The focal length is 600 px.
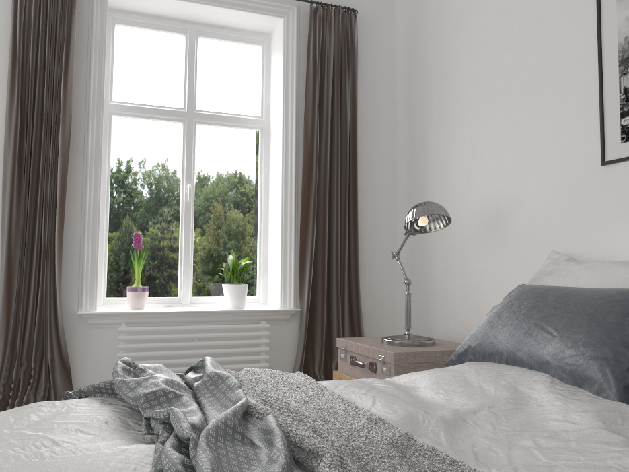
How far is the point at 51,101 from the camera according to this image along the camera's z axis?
3.34 m

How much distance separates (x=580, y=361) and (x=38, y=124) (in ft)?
9.73

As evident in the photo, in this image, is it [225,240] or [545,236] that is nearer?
[545,236]

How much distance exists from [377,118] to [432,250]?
1064 millimetres

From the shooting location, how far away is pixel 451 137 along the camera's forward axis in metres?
3.56

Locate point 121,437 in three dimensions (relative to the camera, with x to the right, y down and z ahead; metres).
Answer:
(-0.47, 0.49, 1.47)

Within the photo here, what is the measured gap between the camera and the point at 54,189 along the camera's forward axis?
3.32 meters

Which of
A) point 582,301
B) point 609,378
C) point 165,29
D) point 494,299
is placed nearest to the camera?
point 609,378

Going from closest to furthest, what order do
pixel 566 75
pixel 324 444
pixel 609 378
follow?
pixel 324 444, pixel 609 378, pixel 566 75

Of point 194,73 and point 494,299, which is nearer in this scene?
point 494,299

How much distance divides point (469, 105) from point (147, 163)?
2.07 meters

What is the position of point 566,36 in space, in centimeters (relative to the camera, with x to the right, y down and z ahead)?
(116, -92, 272)

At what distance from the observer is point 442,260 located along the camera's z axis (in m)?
3.61

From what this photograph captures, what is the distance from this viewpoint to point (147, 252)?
370 centimetres

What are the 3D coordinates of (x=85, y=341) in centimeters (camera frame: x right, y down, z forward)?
(-130, 59, 340)

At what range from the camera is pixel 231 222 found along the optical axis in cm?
411

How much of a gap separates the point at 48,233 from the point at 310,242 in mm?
1530

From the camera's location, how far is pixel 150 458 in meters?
1.20

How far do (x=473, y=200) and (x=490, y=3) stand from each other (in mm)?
1078

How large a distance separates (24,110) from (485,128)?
100 inches

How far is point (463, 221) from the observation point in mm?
3425

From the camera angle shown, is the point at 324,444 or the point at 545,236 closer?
the point at 324,444

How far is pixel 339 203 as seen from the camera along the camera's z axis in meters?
3.88
